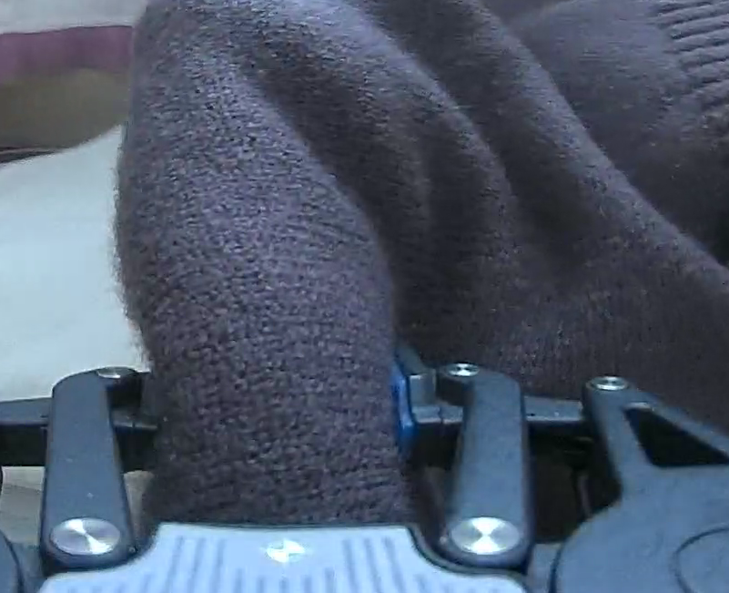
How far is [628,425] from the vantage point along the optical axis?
90mm

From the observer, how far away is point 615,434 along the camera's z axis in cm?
8.8

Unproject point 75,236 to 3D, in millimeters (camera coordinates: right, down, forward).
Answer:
(-194, -38, 427)

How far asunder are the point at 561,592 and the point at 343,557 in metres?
0.022

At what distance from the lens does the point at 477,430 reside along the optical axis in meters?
0.091

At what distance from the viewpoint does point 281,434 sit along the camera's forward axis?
0.096 m

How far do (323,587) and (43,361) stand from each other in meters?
0.334

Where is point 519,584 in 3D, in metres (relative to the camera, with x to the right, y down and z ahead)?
(0.016, 0.029, 0.063)

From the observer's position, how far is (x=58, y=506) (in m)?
0.068

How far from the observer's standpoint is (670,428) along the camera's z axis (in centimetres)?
9.1

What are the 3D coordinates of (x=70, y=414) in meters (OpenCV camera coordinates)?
(-0.041, 0.018, 0.089)

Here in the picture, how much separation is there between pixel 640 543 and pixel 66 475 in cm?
6.6

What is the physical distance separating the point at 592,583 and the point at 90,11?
0.570 meters

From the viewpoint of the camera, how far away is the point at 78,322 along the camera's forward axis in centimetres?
37.2

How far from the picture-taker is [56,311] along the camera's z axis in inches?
14.74

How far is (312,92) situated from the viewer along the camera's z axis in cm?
12.4
